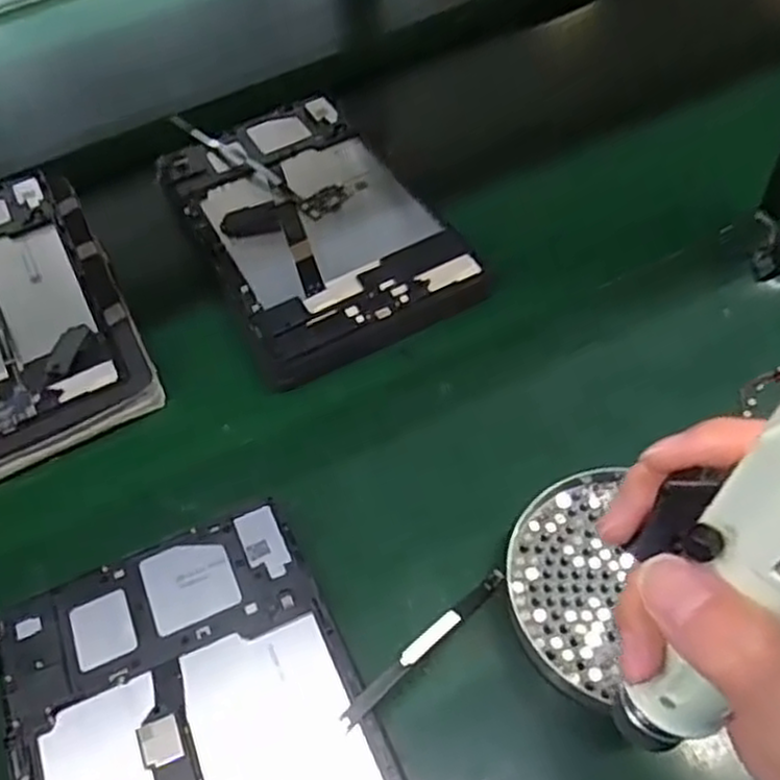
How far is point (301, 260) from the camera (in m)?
0.515
